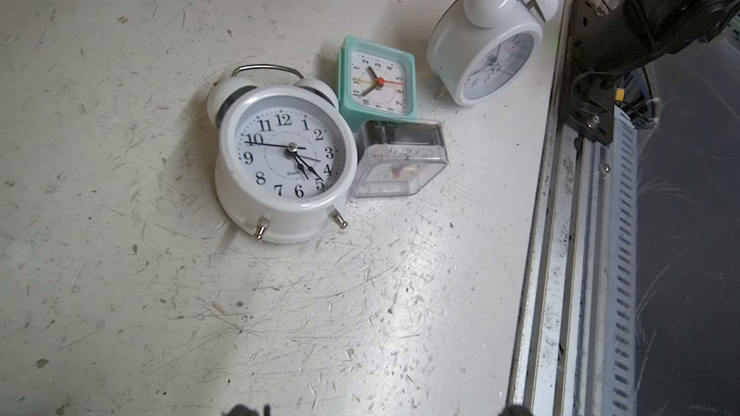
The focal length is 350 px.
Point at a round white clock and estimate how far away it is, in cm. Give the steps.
Position in the image: (286, 165)
Opposite edges: (216, 159), (354, 144)
Span in pixels = √((354 − 216)² + (159 − 144)²) = 139 px
Physical span ≈ 7.9 cm
Depth = focal length × physical span ÷ span in pixels = 350 × 7.9 ÷ 139 = 19.9 cm
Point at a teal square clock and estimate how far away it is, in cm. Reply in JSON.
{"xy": [377, 71], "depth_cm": 27.1}
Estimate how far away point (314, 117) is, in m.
0.23
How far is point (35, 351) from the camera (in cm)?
17.4
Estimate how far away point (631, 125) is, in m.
0.42
